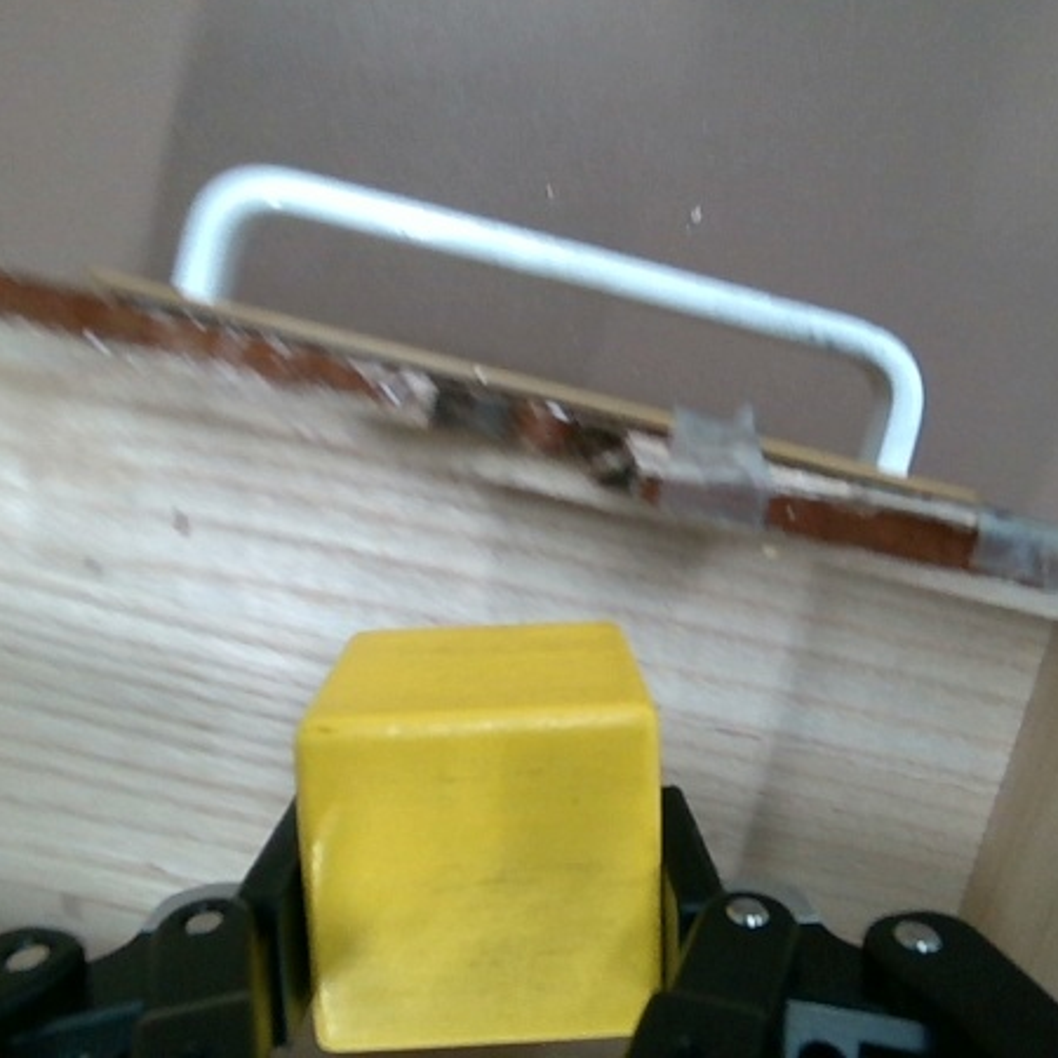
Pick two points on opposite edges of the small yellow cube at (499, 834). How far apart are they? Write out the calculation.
Physical span: about 5.0 cm
Edges: (299, 845), (662, 826)
Apparent span = sqrt((662 - 299)^2 + (845 - 826)^2) = 363 px
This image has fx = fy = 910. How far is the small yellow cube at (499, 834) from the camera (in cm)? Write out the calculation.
Depth = focal length * physical span / apparent span = 910 * 5.0 / 363 = 12.5 cm
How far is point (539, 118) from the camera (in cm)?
33.0
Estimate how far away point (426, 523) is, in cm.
23.5
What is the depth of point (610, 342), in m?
0.347
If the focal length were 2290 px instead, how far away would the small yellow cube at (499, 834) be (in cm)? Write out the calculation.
Depth = focal length * physical span / apparent span = 2290 * 5.0 / 363 = 31.5 cm
